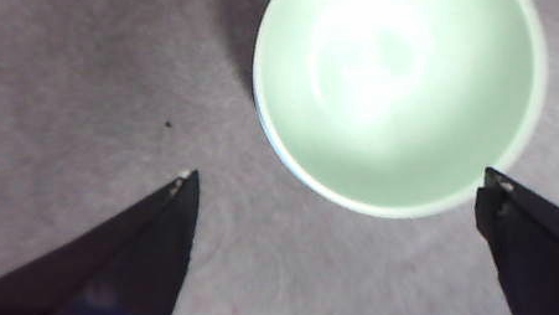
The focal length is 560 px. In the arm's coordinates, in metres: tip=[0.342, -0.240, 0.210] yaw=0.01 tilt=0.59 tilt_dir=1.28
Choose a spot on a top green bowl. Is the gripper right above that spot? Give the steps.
Top green bowl: pixel (399, 68)
Where the gripper would land: (273, 189)
Gap right in the image ≈ 0.075 m
Gap up in the image ≈ 0.072 m
Image right, in the arm's axes = (cos(yaw), sin(yaw)) = (cos(0.01), sin(0.01)) = (1.000, 0.010)
Image up, in the arm's axes = (-sin(yaw), cos(yaw)) = (-0.010, 1.000)
Move = gap right × image right + gap up × image up = 0.075 × (1.000, 0.010) + 0.072 × (-0.010, 1.000) = (0.074, 0.073) m
Target = tip + move = (0.342, -0.240) + (0.074, 0.073) = (0.416, -0.167) m
Distance to move = √(0.074² + 0.073²) = 0.104 m
Lined up (within 0.02 m)? 0.104 ≥ 0.02, so no
